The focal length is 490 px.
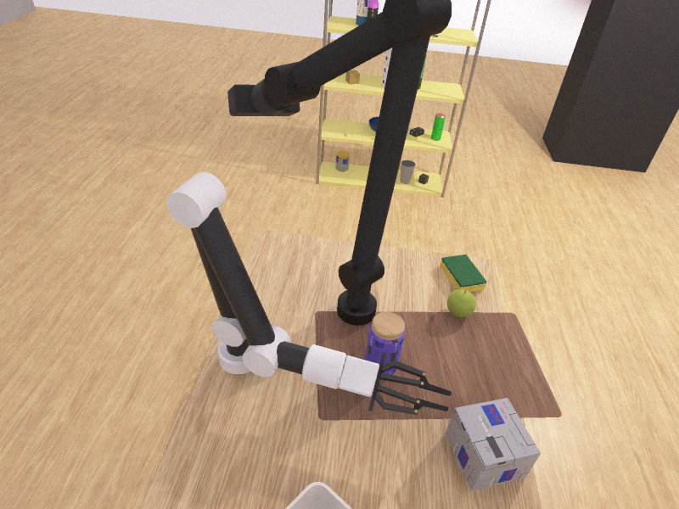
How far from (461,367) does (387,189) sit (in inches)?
15.16

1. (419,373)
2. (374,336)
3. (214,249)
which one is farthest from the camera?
(374,336)

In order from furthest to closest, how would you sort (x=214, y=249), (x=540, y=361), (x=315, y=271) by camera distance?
1. (x=540, y=361)
2. (x=315, y=271)
3. (x=214, y=249)

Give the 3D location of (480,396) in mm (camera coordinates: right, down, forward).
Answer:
(258, 260, 900)

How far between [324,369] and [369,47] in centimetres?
48.4

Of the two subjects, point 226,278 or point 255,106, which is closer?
point 226,278

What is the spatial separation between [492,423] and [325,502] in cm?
28.3

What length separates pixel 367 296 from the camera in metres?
0.993

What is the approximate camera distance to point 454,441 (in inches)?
31.58

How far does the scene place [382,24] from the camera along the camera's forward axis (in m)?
0.660

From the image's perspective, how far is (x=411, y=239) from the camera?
2372 millimetres

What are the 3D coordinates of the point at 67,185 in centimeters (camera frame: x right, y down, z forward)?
(-139.3, -35.4, 252.1)

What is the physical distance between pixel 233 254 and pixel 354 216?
1766 mm

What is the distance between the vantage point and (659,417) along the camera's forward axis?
1677mm

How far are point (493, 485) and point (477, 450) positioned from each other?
0.286ft

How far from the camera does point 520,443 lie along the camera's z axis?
2.451 ft

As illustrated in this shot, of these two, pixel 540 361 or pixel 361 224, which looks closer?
pixel 361 224

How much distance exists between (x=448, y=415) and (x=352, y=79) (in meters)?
1.923

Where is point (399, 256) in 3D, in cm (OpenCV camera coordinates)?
(14.6, 0.5, 120.4)

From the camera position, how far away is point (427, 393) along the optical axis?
897 mm

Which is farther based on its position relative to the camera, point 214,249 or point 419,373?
point 419,373

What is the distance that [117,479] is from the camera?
1.383 m

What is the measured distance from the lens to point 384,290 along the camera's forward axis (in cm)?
110.5
